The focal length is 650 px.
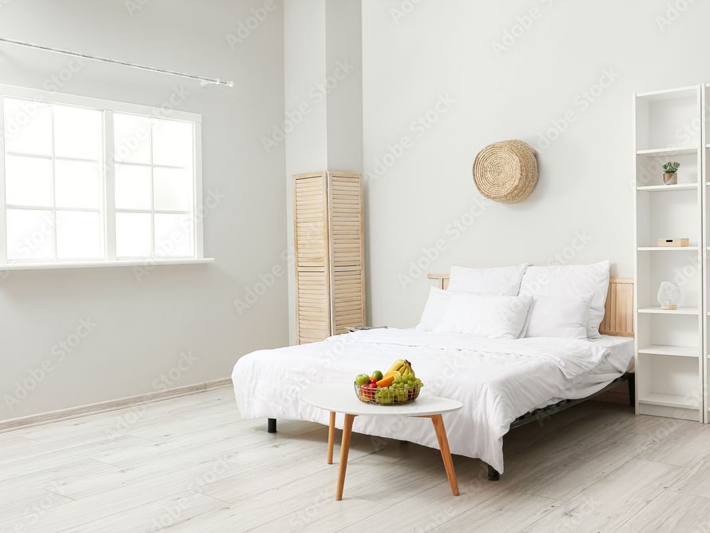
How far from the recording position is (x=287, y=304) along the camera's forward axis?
19.7 feet

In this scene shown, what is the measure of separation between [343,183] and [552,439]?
2.91 metres

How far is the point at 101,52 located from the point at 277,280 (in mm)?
2363

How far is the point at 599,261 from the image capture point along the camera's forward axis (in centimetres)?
465

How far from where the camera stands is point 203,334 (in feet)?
17.4

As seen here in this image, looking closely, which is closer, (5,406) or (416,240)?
(5,406)

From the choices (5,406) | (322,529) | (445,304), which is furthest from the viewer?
(445,304)

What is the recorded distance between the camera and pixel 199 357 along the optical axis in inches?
208

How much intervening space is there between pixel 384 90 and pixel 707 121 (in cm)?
275

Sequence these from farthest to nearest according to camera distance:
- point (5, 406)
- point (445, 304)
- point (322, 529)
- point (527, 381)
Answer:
point (445, 304), point (5, 406), point (527, 381), point (322, 529)

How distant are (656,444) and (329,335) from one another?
278 cm

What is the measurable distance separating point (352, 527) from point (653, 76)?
3.56 metres

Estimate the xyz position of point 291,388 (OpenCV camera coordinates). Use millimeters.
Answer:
(-365, 699, 3722)

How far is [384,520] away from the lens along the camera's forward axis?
262 cm

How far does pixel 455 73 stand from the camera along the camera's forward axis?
541 cm

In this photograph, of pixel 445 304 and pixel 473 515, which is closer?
pixel 473 515

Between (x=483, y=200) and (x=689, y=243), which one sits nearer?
(x=689, y=243)

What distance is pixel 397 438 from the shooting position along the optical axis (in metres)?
3.30

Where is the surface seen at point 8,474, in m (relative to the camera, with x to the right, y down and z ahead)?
(-1.75, 1.05, 3.29)

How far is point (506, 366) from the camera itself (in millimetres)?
3353

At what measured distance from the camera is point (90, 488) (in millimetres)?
3054

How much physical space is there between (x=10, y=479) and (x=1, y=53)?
2.61 meters

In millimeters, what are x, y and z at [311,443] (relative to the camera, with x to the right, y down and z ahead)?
(-246, 1013, 3716)
